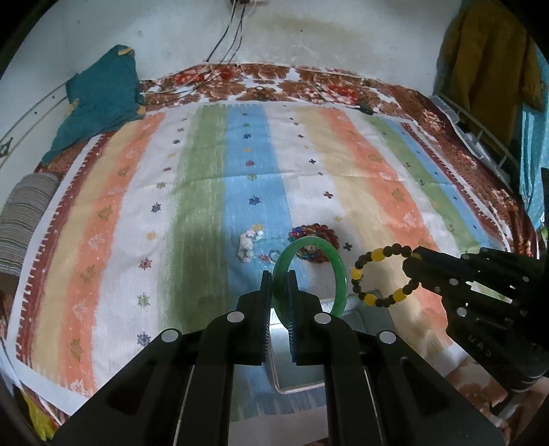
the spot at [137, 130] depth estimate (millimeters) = 504
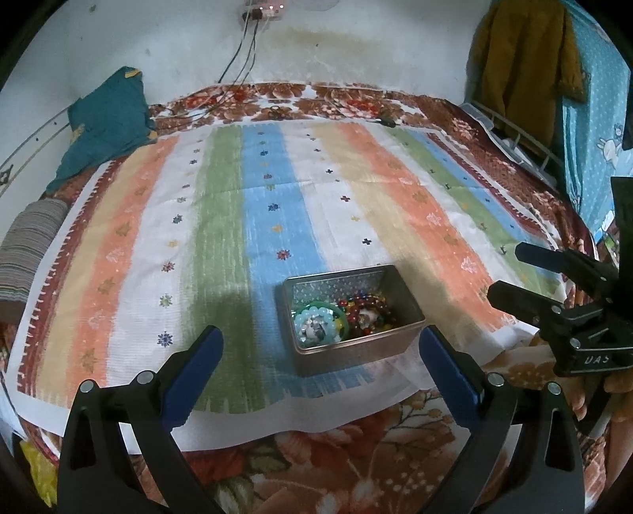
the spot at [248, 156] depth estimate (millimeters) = 557
